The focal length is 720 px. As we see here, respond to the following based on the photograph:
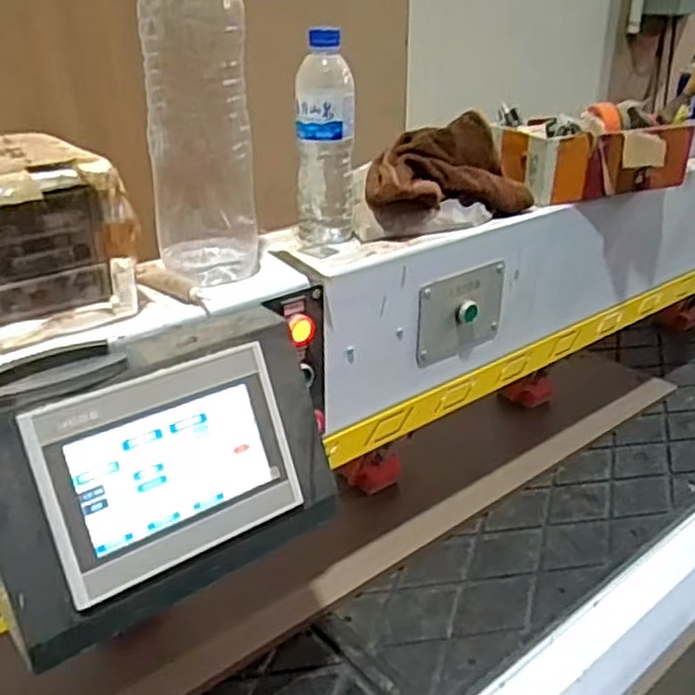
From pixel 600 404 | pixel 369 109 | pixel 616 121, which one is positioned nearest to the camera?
pixel 616 121

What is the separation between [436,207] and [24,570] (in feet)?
1.856

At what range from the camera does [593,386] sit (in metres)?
1.351

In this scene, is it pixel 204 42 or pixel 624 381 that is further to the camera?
pixel 624 381

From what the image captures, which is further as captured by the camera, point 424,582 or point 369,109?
point 369,109

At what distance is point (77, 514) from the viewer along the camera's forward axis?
1.724ft

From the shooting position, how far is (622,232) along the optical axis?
3.495 ft

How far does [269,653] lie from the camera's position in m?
0.869

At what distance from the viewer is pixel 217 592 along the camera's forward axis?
3.202 ft

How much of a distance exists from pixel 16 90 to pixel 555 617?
1496mm

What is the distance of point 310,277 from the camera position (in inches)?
28.13

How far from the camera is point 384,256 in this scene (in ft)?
2.539

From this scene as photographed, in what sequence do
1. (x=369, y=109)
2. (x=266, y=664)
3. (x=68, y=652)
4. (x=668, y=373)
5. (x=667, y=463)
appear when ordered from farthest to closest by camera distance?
(x=369, y=109)
(x=668, y=373)
(x=667, y=463)
(x=266, y=664)
(x=68, y=652)

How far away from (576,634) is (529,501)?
224mm

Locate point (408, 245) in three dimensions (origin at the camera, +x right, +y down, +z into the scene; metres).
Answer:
(0.068, -0.112, 0.797)

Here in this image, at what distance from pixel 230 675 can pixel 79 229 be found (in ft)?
1.820

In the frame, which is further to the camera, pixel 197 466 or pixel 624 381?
pixel 624 381

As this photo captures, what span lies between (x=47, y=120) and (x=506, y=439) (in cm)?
124.0

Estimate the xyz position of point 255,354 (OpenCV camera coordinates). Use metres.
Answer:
(-0.078, 0.006, 0.616)

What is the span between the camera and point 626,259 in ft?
3.637

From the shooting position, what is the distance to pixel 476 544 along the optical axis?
3.423 ft

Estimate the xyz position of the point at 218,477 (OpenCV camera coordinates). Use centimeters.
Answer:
(-10.6, 10.8, 59.5)

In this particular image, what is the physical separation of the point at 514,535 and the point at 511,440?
0.287 m
